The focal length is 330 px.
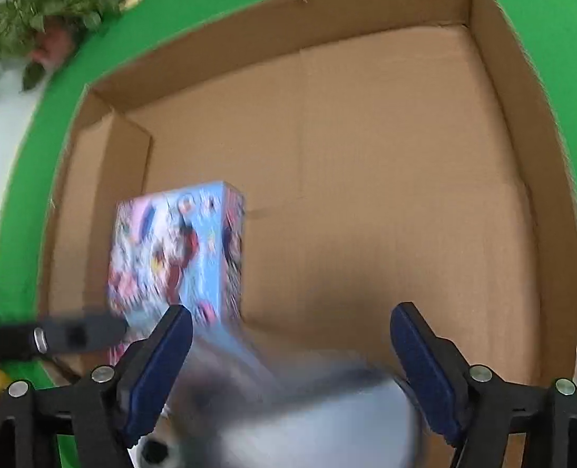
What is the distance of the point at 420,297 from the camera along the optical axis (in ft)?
0.648

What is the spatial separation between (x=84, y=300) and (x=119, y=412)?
0.249 meters

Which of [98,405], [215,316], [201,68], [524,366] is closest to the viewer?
[98,405]

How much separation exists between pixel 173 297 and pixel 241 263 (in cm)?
6.2

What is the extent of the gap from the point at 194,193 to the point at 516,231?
248 millimetres

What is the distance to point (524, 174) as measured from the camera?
183 millimetres

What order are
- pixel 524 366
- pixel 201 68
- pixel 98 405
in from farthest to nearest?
pixel 201 68 → pixel 524 366 → pixel 98 405

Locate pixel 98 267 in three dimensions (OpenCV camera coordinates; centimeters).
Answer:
(-18.4, 3.5, 27.6)

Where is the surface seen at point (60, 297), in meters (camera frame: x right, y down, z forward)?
(-0.231, 0.069, 0.267)

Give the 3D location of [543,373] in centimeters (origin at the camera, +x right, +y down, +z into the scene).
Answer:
(16.3, 9.3, 14.6)

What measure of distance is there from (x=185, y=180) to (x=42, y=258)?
190 mm

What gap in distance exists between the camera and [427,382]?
0.075 m

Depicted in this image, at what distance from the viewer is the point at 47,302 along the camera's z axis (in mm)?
275

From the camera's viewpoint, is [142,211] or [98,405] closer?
[98,405]

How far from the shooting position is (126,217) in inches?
11.48

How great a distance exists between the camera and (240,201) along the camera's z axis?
10.59 inches

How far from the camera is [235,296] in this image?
24.9 cm

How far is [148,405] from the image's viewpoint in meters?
0.067

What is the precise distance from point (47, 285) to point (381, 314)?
0.331m

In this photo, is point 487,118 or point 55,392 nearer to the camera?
point 55,392

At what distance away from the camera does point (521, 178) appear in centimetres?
18.6

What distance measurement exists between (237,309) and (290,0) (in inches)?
10.56

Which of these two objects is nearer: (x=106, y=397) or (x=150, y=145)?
(x=106, y=397)
